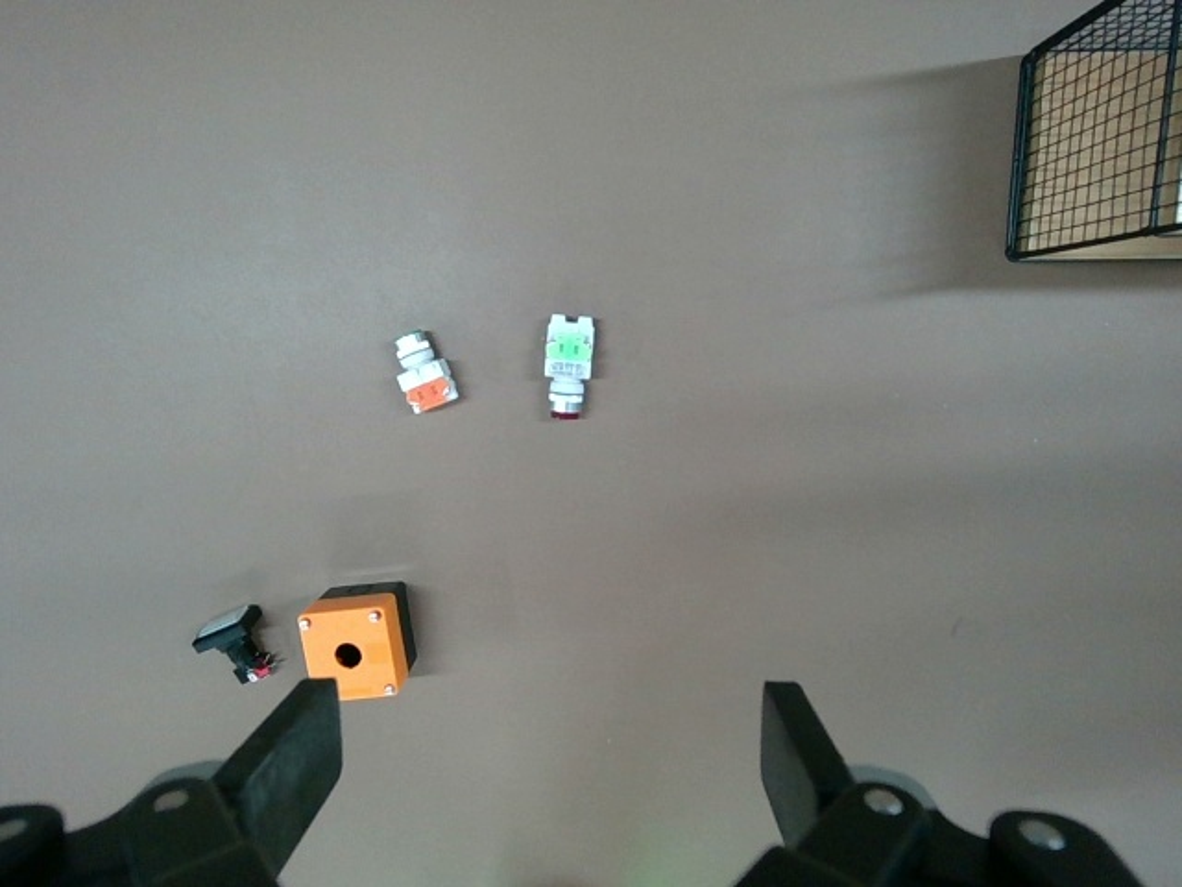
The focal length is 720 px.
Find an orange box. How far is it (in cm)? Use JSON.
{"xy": [355, 632], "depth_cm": 57.6}
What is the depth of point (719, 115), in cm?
56.7
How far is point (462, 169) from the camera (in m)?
0.57
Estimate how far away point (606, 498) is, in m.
0.62
